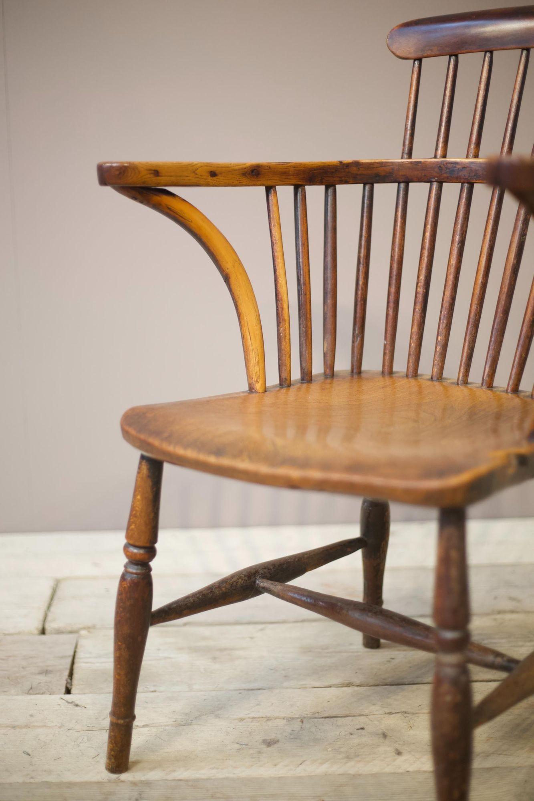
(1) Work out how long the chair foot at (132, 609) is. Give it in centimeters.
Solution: 36.7 cm
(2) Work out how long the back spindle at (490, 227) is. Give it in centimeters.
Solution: 45.6 cm
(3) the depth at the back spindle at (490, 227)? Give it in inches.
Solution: 59.7 in
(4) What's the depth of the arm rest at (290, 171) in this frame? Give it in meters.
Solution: 1.461 m
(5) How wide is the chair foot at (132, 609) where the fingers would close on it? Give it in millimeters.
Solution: 39 mm
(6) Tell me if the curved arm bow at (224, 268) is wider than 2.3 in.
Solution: no
